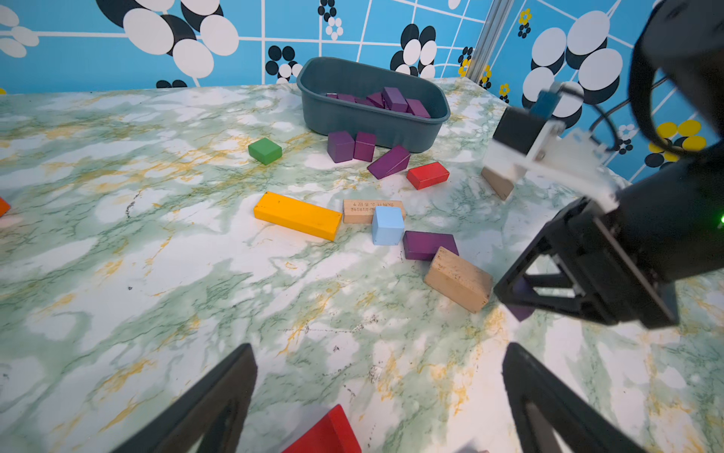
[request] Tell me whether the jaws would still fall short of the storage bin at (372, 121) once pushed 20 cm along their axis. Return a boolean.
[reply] true
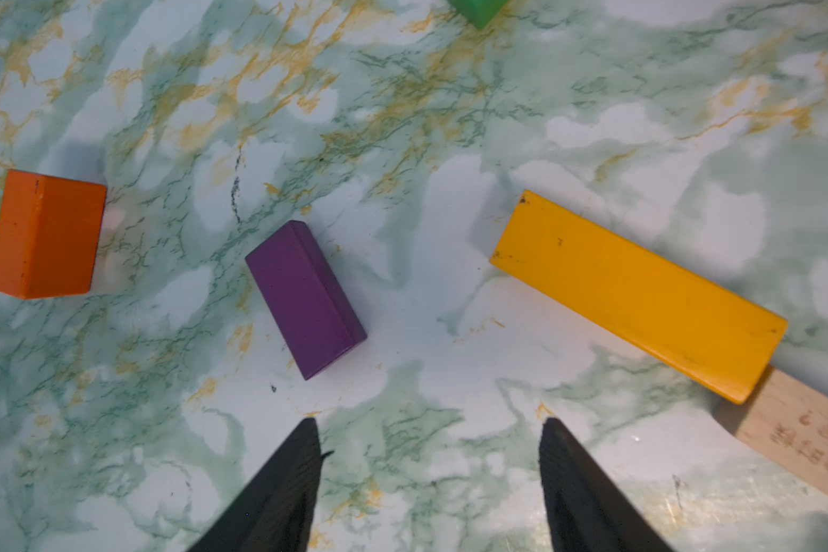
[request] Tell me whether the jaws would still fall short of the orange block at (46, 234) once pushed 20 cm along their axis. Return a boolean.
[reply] false
